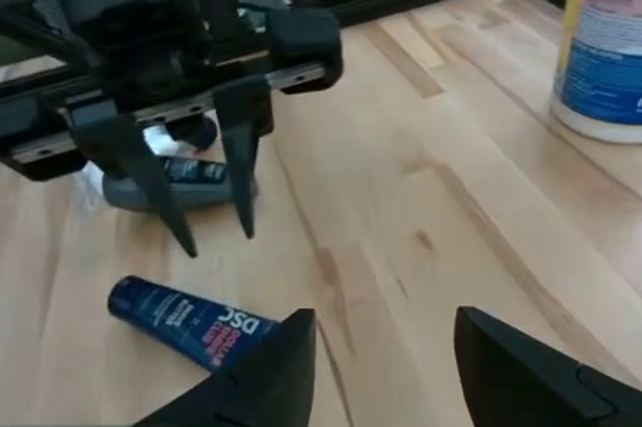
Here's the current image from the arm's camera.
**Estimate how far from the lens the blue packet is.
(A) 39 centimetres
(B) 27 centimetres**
(B)

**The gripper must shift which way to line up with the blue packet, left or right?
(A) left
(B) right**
(A)

